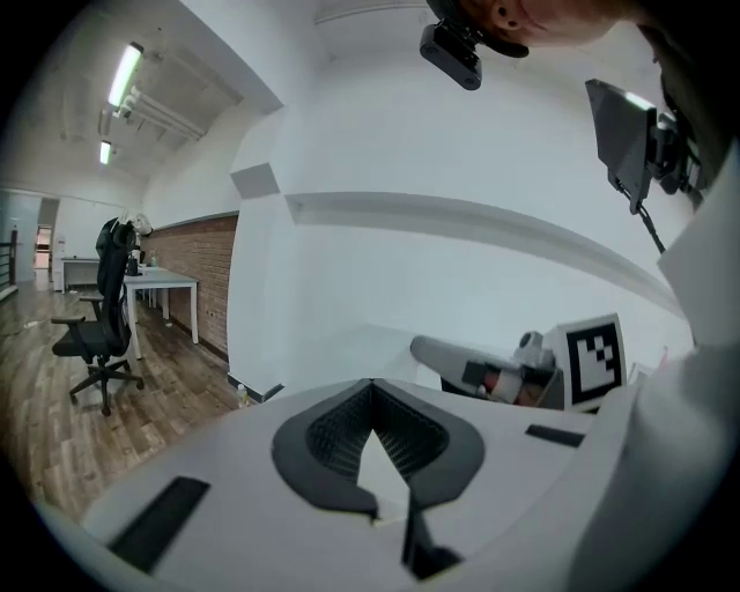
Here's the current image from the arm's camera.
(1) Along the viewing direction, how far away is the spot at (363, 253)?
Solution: 104 cm
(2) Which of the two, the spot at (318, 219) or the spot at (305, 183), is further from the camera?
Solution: The spot at (318, 219)
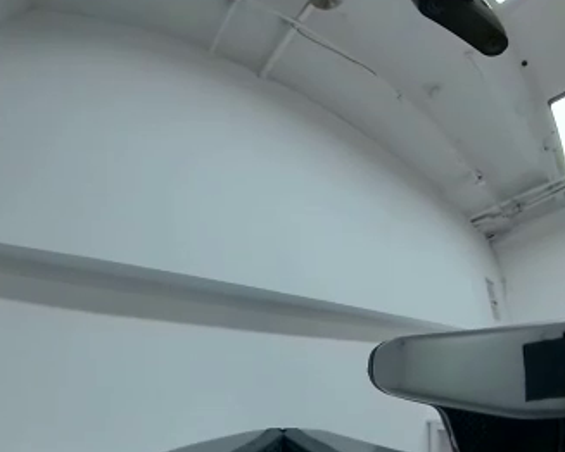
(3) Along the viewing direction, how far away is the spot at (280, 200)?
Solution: 136 cm
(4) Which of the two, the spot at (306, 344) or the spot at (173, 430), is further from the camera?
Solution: The spot at (306, 344)
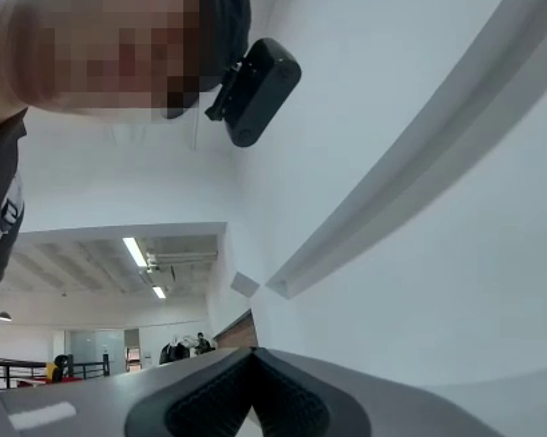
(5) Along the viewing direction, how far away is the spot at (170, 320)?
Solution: 547 cm
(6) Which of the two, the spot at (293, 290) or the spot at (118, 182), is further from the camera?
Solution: The spot at (118, 182)
